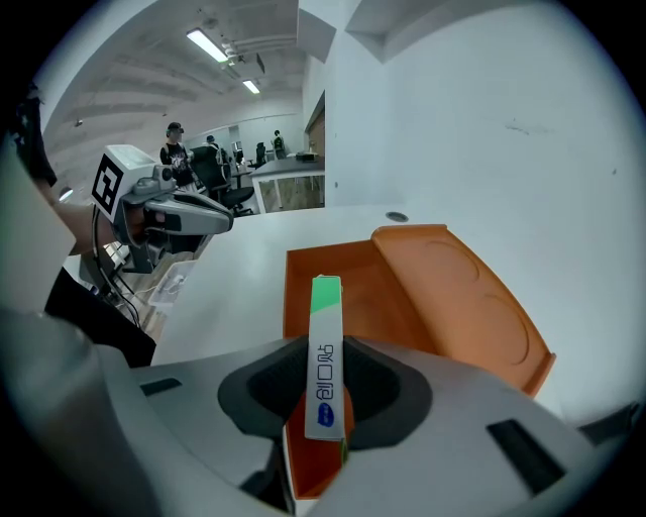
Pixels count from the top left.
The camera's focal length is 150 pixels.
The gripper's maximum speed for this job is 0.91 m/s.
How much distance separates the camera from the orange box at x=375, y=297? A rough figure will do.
~21 cm
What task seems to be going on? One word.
Packing
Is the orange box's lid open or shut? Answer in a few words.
It's open
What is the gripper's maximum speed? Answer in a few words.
0.91 m/s
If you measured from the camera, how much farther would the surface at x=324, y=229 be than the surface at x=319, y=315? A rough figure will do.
~26 cm
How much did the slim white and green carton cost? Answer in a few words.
Can't tell from the photo
